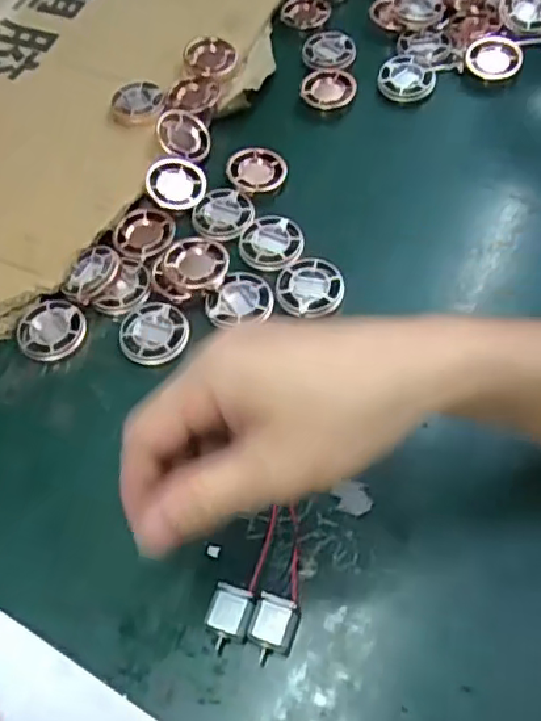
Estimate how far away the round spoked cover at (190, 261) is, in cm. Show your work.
Edge pixels: (159, 264), (229, 264)
Physical span: about 4.1 cm
Span in pixels = 229 - 159 = 70 px
Focal length: about 730 px
Distance from the camera = focal length * physical span / span in pixels = 730 * 4.1 / 70 = 42.8 cm
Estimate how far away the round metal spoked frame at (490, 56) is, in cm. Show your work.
Edge pixels: (463, 58), (523, 58)
Physical span: about 4.3 cm
Span in pixels = 523 - 463 = 60 px
Distance from the camera = focal length * physical span / span in pixels = 730 * 4.3 / 60 = 52.3 cm
